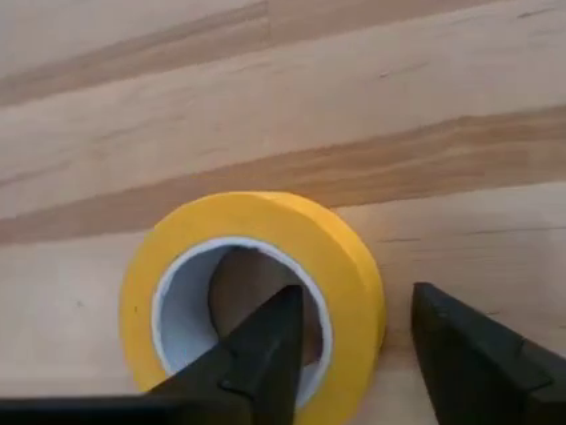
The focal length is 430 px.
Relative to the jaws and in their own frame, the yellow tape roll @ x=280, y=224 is 0.02 m left, 0.03 m up and 0.02 m back.
